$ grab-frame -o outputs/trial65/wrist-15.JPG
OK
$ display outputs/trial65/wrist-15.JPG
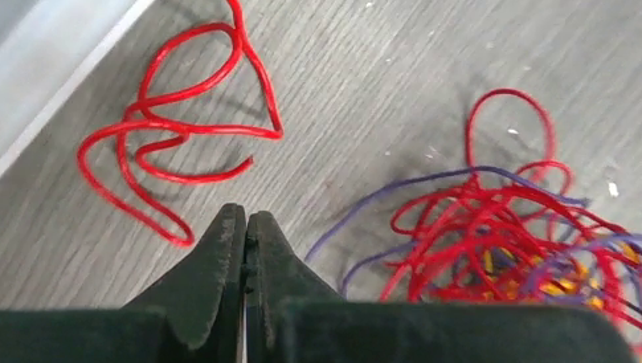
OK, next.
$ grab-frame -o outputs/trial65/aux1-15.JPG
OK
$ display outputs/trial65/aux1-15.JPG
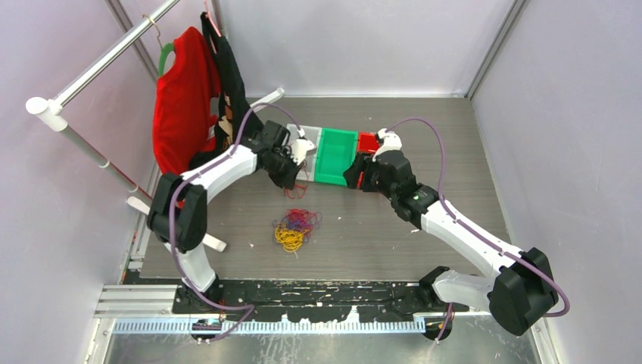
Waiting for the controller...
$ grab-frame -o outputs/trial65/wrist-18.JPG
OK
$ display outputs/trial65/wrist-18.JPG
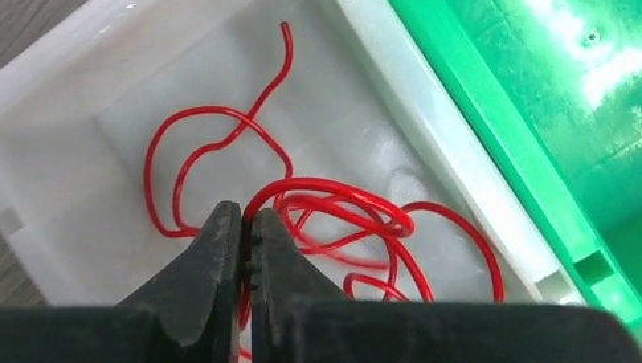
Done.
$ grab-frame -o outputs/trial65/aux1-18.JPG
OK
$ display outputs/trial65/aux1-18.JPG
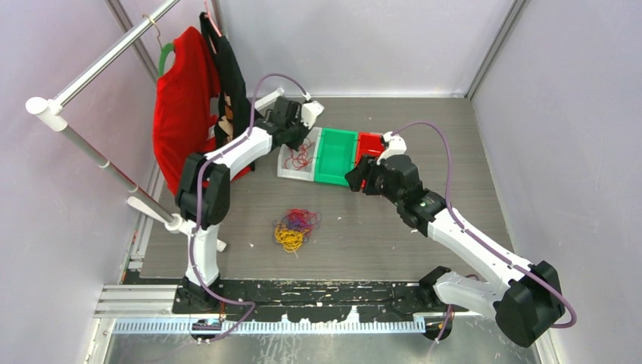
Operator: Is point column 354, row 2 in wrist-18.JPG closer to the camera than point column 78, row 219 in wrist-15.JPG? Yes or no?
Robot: Yes.
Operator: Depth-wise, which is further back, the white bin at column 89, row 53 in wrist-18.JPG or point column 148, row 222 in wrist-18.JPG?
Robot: Point column 148, row 222 in wrist-18.JPG.
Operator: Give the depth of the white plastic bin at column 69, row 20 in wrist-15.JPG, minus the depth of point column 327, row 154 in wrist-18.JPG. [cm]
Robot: -8.3 centimeters.
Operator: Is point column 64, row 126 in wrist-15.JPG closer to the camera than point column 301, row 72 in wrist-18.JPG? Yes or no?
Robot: Yes.
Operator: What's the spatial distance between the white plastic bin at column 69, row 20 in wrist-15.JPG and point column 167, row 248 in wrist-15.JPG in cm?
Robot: 10.0 centimeters.
